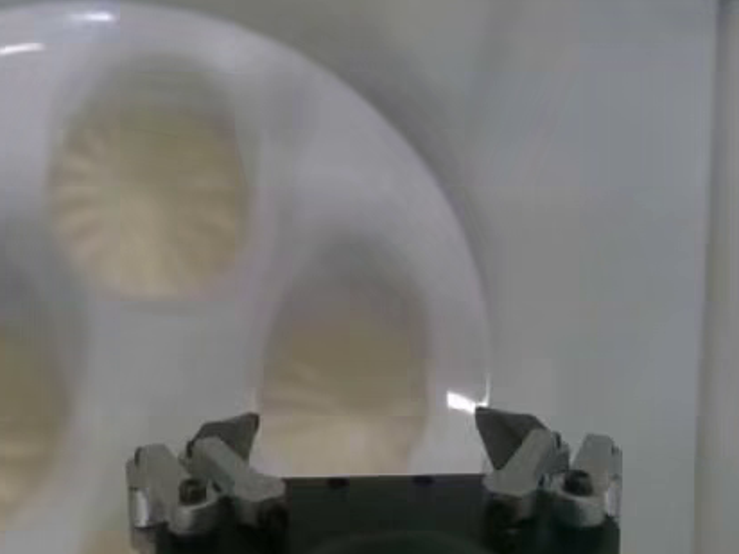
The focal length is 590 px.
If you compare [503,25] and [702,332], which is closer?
[503,25]

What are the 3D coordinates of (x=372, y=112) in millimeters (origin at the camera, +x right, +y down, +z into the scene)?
(1, -76, 276)

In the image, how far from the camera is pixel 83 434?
252 millimetres

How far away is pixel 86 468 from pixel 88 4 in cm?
19.4

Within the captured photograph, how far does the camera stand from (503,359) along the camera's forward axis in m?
0.325

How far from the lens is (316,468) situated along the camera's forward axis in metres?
0.285

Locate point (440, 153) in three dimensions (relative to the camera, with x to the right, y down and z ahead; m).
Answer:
(0.037, -0.064, 0.312)

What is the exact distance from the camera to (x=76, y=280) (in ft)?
0.819

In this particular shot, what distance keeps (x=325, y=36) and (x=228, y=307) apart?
14.0 centimetres

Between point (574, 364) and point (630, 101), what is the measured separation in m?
0.159

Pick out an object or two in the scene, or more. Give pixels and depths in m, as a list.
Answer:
- plate [316, 156]: 0.277 m

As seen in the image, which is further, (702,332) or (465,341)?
(702,332)

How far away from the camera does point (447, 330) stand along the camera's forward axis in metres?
0.296

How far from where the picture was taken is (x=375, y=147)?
11.02 inches

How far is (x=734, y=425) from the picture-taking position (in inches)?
14.63

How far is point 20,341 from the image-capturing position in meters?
0.242

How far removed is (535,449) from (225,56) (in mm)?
202

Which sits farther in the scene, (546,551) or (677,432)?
(677,432)
